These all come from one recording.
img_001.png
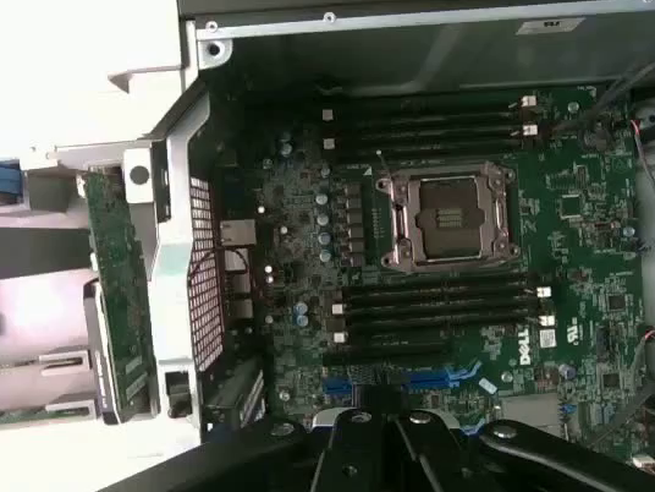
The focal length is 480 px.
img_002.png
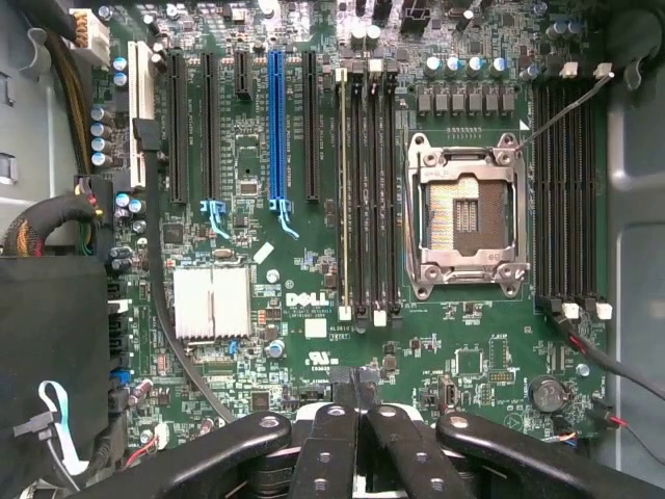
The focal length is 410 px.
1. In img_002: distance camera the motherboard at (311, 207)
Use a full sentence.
The distance between the lens and the motherboard at (311, 207) is 0.258 metres.
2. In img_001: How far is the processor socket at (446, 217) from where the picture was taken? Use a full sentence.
The estimated depth of the processor socket at (446, 217) from the camera is 0.353 metres.
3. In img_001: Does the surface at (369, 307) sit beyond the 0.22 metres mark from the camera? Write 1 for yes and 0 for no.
1
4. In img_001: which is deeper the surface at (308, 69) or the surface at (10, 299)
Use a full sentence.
Of the surface at (308, 69) and the surface at (10, 299), the one with the larger depth is the surface at (10, 299).
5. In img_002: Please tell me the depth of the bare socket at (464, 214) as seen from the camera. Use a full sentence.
Seen from the camera, the bare socket at (464, 214) lies at a depth of 0.257 metres.
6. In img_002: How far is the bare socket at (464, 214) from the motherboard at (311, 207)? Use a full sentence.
A straight line from the bare socket at (464, 214) to the motherboard at (311, 207) would be 0.097 metres long.
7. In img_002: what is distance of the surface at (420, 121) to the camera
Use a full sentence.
The camera sees the surface at (420, 121) at a depth of 0.258 metres.
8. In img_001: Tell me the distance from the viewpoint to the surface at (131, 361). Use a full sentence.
Measured from the camera, the surface at (131, 361) is 0.316 metres away.
